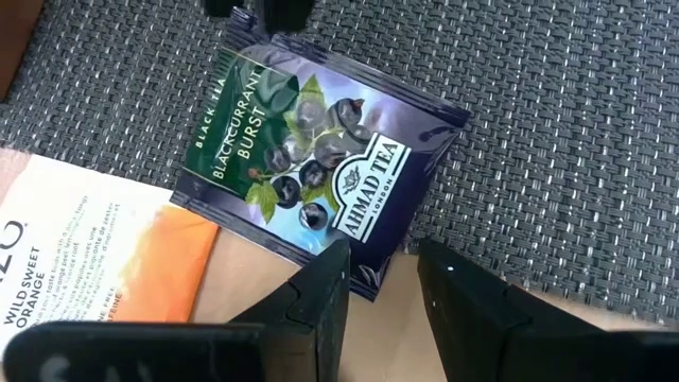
How about the dark sachet, does it exceed 4.3 cm across?
yes
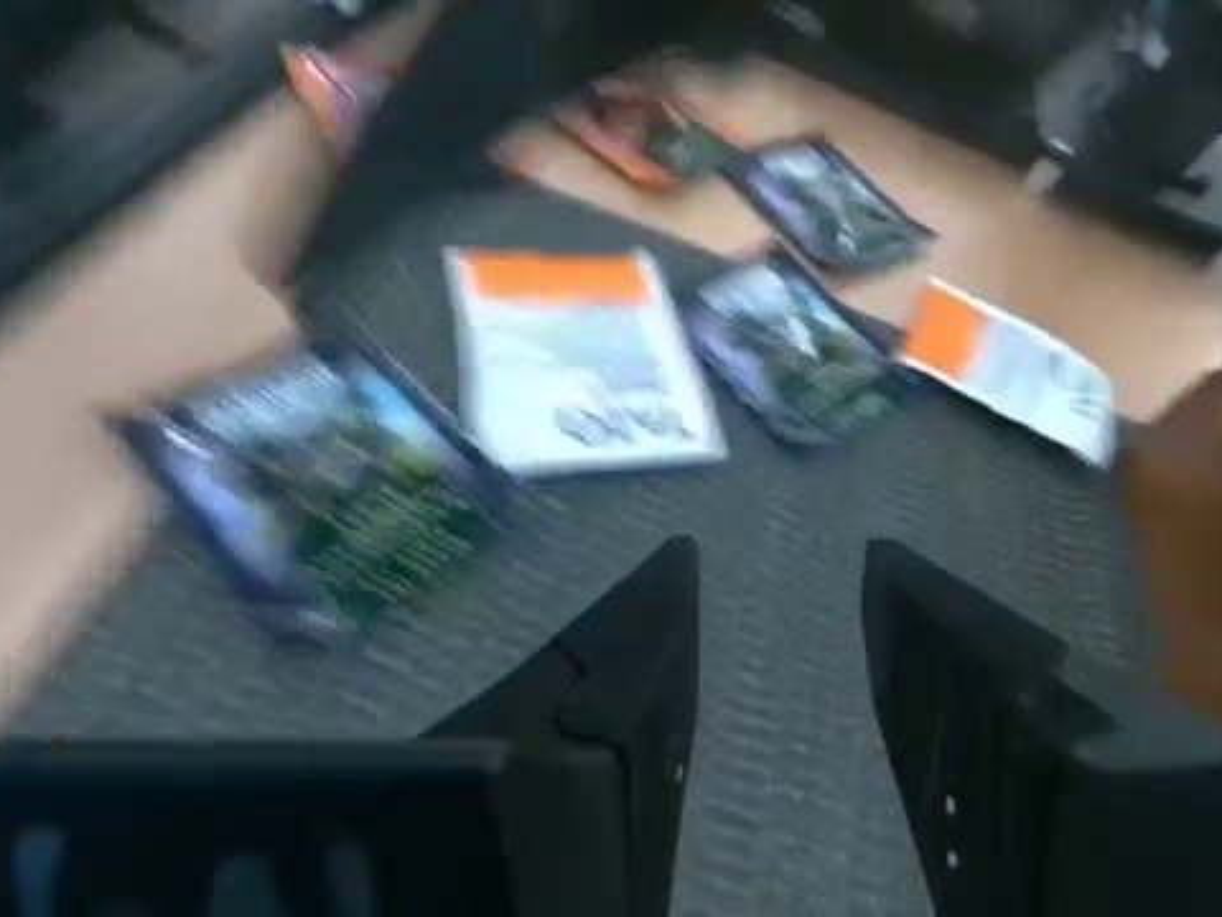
How about the dark tea sachet at pixel (332, 485), does it exceed 3 cm across?
yes
